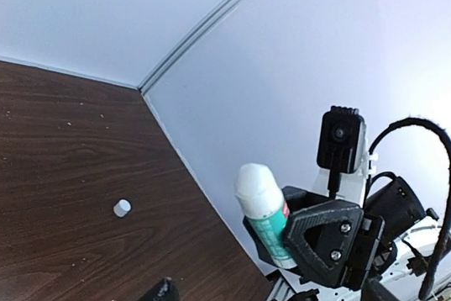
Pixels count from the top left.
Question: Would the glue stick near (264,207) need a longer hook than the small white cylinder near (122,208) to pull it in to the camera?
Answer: no

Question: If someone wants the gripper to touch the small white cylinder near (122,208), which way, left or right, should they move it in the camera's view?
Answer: left

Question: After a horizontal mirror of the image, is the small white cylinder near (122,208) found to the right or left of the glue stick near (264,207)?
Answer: right

